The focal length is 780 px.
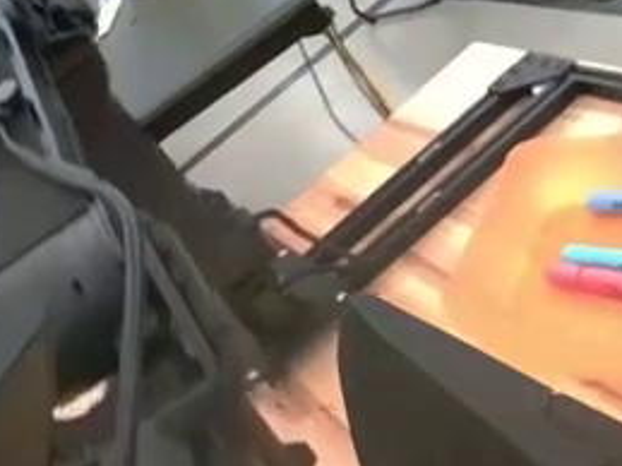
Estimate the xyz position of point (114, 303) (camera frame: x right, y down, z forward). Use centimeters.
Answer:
(-6.8, 2.5, 26.2)

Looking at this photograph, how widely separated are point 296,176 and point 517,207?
1.963m

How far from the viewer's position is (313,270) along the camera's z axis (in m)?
0.770

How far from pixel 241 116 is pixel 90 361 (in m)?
2.926

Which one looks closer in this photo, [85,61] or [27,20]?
[27,20]

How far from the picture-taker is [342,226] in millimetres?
807

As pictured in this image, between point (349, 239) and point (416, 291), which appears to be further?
point (349, 239)

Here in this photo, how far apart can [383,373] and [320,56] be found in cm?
313.0

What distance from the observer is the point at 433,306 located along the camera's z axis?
705mm

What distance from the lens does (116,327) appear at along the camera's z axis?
264mm

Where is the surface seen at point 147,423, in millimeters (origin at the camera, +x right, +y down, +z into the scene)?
(-53, 62, 248)

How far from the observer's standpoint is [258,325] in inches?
28.61

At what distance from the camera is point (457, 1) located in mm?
2948

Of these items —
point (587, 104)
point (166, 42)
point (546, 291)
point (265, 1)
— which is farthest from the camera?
point (166, 42)

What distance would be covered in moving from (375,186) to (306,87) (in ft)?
7.454

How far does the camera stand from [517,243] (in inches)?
27.48

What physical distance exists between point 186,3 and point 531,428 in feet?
3.766

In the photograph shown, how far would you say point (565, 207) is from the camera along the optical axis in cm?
71.5

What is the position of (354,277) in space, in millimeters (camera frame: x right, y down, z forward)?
(36, 41, 760)

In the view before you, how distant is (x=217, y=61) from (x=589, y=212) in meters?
0.458

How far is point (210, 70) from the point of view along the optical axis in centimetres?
94.7

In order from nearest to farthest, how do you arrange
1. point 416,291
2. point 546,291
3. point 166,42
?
point 546,291
point 416,291
point 166,42

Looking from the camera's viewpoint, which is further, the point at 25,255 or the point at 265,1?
the point at 265,1
